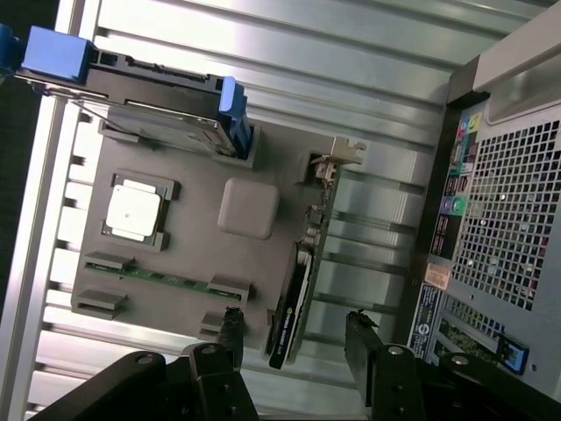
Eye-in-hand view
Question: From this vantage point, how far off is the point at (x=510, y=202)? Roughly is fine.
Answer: roughly 0.22m

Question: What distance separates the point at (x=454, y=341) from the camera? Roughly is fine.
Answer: roughly 0.28m

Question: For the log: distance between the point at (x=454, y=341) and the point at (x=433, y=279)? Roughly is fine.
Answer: roughly 0.05m

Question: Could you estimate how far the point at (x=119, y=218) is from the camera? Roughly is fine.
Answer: roughly 0.30m

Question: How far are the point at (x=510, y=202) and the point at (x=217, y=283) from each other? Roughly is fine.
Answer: roughly 0.23m

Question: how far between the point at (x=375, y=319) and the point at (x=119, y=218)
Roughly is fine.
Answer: roughly 0.25m

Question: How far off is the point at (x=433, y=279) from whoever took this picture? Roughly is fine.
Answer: roughly 0.30m

